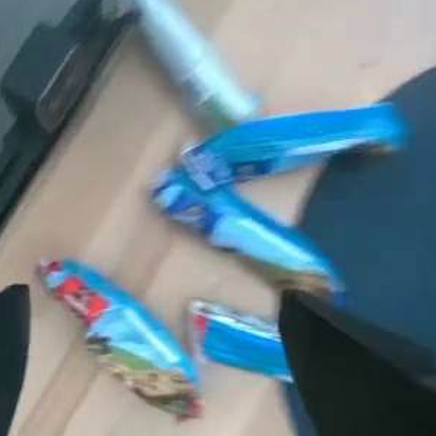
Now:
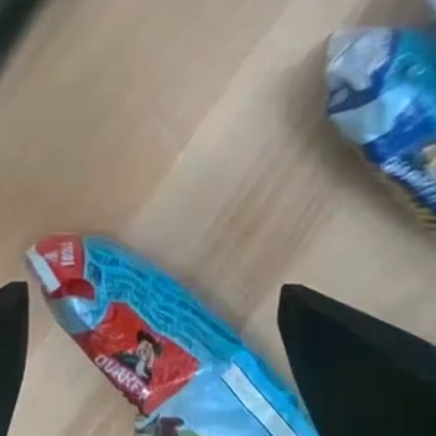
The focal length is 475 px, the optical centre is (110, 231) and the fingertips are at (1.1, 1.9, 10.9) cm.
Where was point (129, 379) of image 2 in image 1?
[83, 309]
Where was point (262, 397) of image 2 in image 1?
[145, 327]
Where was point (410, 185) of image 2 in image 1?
[188, 222]
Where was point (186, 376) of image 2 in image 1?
[107, 309]
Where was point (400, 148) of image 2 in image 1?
[179, 208]
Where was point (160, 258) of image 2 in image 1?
[99, 267]
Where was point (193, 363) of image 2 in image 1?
[111, 304]
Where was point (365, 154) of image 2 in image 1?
[167, 212]
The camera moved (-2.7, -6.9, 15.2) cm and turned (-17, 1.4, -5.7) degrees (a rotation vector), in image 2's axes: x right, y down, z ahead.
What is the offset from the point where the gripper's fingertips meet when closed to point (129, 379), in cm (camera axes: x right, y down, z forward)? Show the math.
Match in image 1: (83, 309)
Lens distortion: small
With the camera's turn undone = (83, 309) rotated by (17, -1.4, 5.7) degrees = (71, 164)
Disparity in y = 164 - 379 = -215 px
Pixels from centre = 164 - 231 = -67 px
Depth = (focal length * move down - pixels from centre * move ahead) / disparity = (475 * (-6.9) - (-67) * 15.2) / (-215) = (-3277.5 - (-1018.4)) / (-215) = -2259.1 / (-215) = 10.5 cm
Right of the camera = (x - centre x) * depth / focal length = (129 - 110) * 10.5 / 475 = 0.4 cm
Down from the camera = (y - centre y) * depth / focal length = (379 - 231) * 10.5 / 475 = 3.3 cm
From the fingertips = (right, down, depth) - fingertips = (0.4, 3.3, 10.5) - (1.1, 1.9, 10.9) = (-0.7, 1.4, -0.4) cm
Is that point where the fingertips would close? maybe
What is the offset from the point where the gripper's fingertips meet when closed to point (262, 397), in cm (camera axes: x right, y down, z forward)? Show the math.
Match in image 1: (145, 327)
Lens distortion: small
With the camera's turn undone = (145, 327) rotated by (17, -1.4, 5.7) degrees = (130, 187)
Disparity in y = 187 - 397 = -210 px
Pixels from centre = 187 - 231 = -44 px
Depth = (focal length * move down - pixels from centre * move ahead) / disparity = (475 * (-6.9) - (-44) * 15.2) / (-210) = (-3277.5 - (-668.8)) / (-210) = -2608.7 / (-210) = 12.4 cm
Right of the camera = (x - centre x) * depth / focal length = (262 - 110) * 12.4 / 475 = 4.0 cm
Down from the camera = (y - centre y) * depth / focal length = (397 - 231) * 12.4 / 475 = 4.3 cm
From the fingertips = (right, down, depth) - fingertips = (4.0, 4.3, 12.4) - (1.1, 1.9, 10.9) = (2.9, 2.4, 1.5) cm
Is that point where the fingertips would close? no
